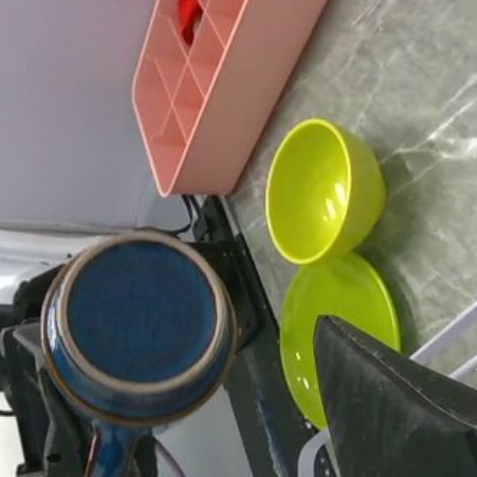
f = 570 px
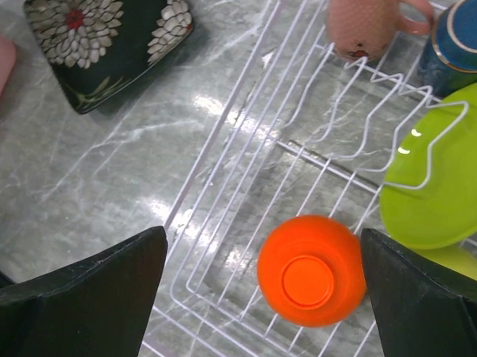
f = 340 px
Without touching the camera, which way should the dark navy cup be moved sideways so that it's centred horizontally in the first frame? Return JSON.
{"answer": "right"}
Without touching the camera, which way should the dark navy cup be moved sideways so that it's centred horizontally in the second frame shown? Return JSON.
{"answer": "left"}
